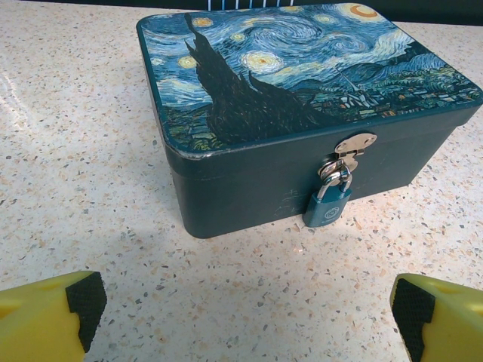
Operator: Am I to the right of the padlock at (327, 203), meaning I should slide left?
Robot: No.
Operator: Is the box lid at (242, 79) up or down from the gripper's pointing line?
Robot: up
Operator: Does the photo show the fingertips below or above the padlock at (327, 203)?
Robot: Below.
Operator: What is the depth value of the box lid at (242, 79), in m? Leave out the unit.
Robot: 0.149
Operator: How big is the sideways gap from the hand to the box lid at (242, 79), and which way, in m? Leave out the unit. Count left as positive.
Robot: +0.002
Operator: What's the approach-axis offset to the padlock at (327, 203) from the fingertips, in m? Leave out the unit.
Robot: 0.076
